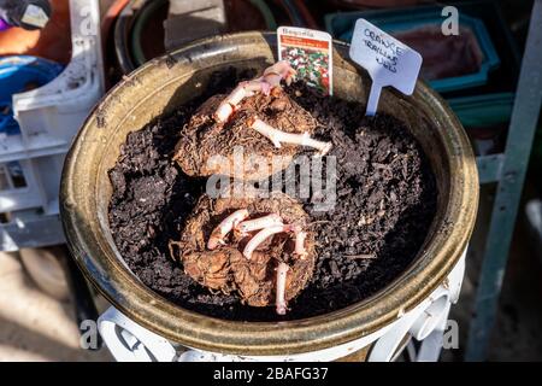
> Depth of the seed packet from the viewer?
1.23m
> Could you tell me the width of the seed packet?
0.05m
